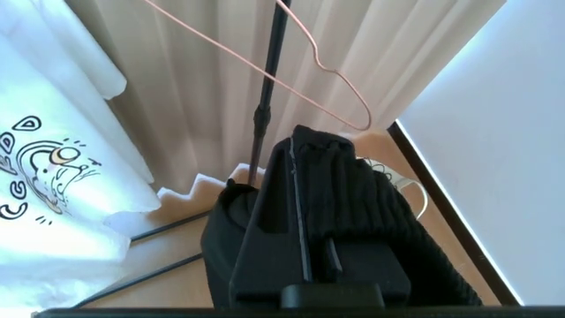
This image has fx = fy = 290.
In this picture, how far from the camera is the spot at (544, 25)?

around 0.912 m

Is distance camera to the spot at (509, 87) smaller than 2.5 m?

yes

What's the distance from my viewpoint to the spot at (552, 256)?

around 1.084 m

